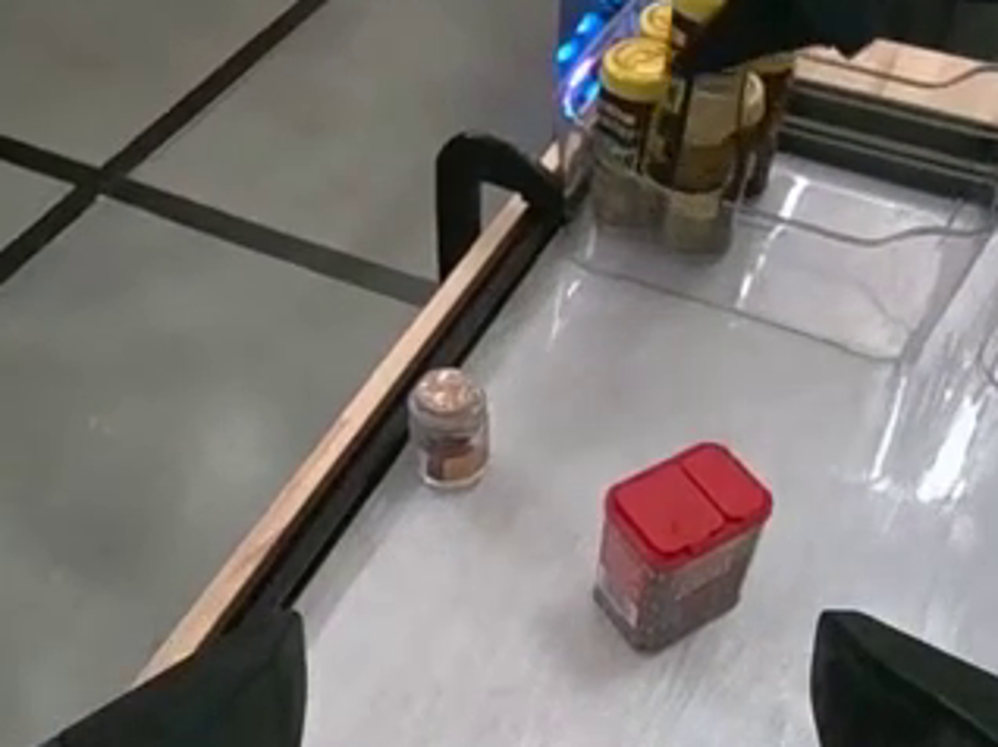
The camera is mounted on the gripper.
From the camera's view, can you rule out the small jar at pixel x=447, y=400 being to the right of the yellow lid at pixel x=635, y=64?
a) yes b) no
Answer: a) yes
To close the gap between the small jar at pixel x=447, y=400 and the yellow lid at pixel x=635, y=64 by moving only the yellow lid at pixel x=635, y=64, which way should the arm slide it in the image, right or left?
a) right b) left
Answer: b) left
